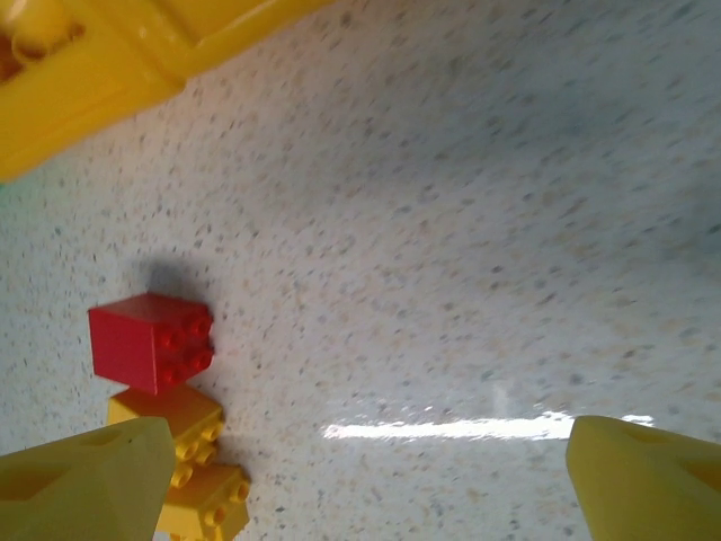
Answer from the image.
What's the grasp width for the red brick near x=152, y=342? No need to be exact. Use a full sentence.
The estimated width of the red brick near x=152, y=342 is 5 centimeters.

